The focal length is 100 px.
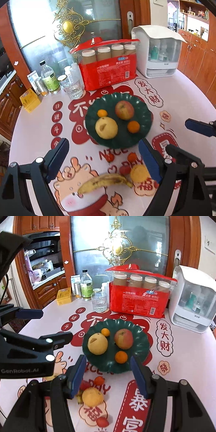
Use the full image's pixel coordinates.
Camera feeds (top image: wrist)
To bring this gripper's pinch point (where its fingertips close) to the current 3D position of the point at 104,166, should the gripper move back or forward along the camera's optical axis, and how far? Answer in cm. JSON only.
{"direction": "forward", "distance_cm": 14.1}

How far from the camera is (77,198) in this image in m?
0.20

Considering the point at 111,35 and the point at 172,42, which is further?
the point at 111,35

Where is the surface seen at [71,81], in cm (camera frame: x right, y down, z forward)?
(-19.0, -14.2, 49.6)

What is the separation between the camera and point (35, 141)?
1.093 ft

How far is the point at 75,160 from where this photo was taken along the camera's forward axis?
286 mm

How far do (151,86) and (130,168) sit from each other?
40.7cm

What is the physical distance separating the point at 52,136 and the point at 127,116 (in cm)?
29.0

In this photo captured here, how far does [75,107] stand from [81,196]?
0.36m

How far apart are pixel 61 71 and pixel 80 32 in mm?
252

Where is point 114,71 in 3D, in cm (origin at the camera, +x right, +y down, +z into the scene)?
(3.0, -16.6, 44.9)

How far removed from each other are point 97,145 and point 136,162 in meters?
0.14

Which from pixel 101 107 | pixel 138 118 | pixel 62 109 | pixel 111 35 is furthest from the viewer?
pixel 111 35

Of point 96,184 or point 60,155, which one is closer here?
point 60,155

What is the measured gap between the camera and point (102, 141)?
30.5 cm

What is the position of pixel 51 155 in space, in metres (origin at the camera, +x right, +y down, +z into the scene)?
(-0.050, 0.042, 0.074)

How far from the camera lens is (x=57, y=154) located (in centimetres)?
7.8

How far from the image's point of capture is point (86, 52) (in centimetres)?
35.6

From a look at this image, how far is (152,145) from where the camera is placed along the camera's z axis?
0.986 feet

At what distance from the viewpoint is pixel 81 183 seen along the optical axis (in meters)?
0.24

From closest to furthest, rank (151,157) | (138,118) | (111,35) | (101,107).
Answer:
1. (151,157)
2. (138,118)
3. (101,107)
4. (111,35)

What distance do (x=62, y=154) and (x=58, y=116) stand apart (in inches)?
14.42

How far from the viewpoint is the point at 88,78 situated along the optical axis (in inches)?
16.94

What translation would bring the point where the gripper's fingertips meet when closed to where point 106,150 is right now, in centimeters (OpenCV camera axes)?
(0.4, 9.5, 17.6)

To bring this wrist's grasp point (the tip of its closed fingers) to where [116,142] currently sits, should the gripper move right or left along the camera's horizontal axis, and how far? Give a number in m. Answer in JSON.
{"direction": "right", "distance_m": 0.036}

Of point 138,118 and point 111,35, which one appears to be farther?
point 111,35

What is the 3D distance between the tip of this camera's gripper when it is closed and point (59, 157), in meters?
0.06
